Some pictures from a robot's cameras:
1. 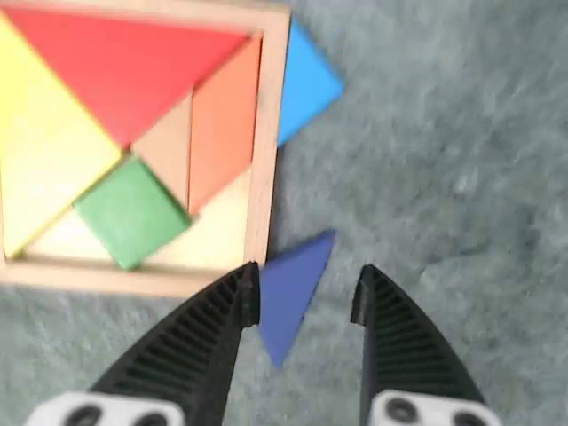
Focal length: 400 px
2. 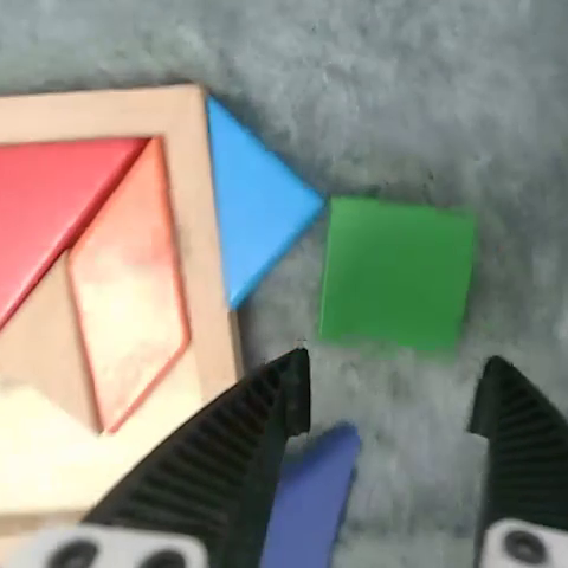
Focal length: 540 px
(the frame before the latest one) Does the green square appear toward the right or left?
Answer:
Left
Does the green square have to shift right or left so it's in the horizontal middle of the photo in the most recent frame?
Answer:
Left
